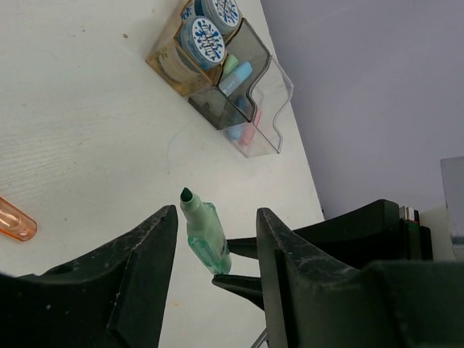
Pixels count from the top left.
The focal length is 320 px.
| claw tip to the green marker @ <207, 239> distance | 3.2 centimetres. |
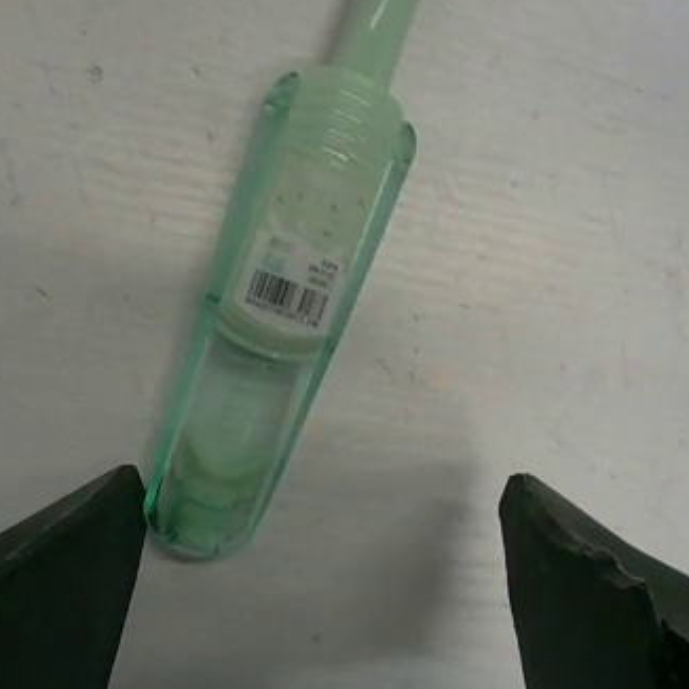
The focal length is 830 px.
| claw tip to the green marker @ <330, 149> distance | 6.1 centimetres. |
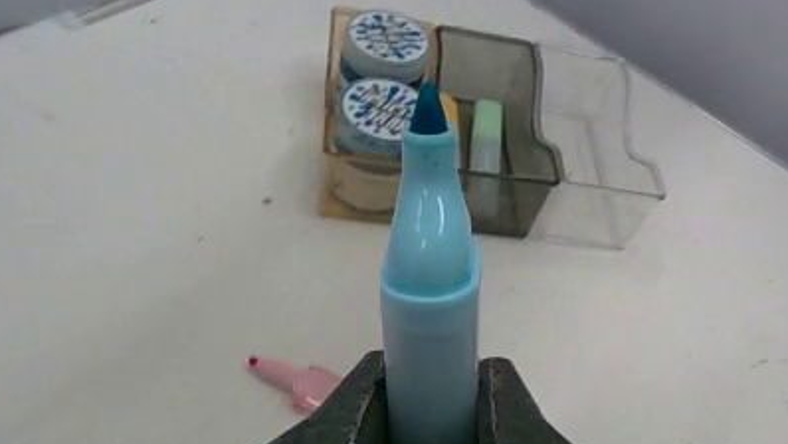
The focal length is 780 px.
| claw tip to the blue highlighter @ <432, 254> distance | 4.9 centimetres. |
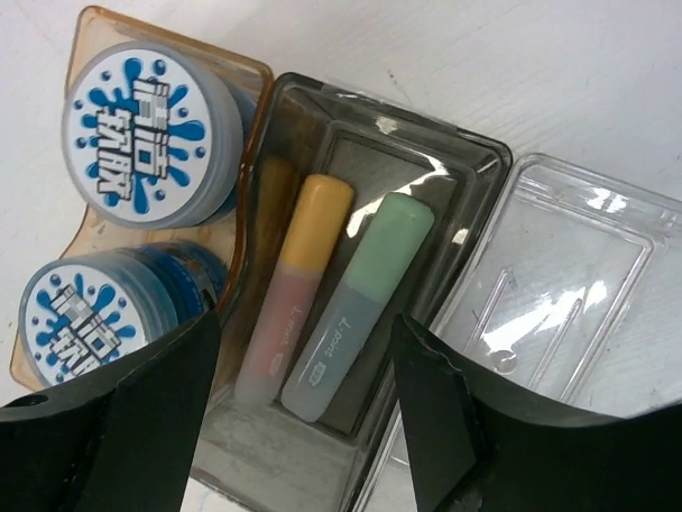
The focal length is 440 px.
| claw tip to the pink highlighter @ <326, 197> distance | 6.6 centimetres. |
